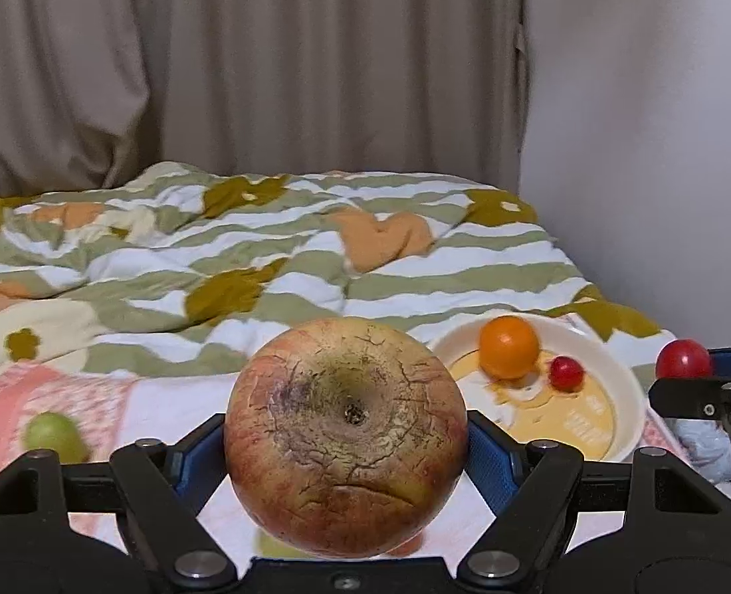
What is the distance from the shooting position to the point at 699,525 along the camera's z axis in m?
0.06

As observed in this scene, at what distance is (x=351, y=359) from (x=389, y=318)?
2.345ft

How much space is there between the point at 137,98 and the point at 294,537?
4.361 ft

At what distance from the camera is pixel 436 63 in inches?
54.67

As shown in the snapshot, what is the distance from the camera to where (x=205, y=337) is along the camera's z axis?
0.78m

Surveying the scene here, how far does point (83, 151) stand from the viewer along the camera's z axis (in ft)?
4.08

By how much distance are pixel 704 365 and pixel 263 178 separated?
1.27 meters

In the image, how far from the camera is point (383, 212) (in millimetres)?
1155

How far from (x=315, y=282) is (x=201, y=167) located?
32.05 inches

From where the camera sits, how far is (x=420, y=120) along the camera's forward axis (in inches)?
58.85

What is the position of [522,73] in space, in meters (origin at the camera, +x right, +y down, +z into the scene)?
(0.459, -0.651, 1.291)

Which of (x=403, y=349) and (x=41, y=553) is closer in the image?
(x=41, y=553)

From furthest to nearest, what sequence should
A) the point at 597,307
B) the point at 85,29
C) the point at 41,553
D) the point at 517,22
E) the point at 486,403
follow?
the point at 517,22 → the point at 85,29 → the point at 597,307 → the point at 486,403 → the point at 41,553

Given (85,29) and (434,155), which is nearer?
(85,29)

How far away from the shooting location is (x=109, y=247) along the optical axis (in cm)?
93.8

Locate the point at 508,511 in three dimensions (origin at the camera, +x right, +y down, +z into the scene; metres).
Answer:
(0.025, 0.036, 0.077)

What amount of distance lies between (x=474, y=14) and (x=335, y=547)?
1.51 meters

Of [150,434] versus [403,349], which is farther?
[150,434]

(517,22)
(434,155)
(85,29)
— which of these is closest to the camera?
(85,29)

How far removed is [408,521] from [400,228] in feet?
3.11

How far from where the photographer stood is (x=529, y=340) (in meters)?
0.42

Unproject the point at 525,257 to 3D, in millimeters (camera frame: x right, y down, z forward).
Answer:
(325, -81, 973)

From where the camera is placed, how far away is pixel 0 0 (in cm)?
89.3
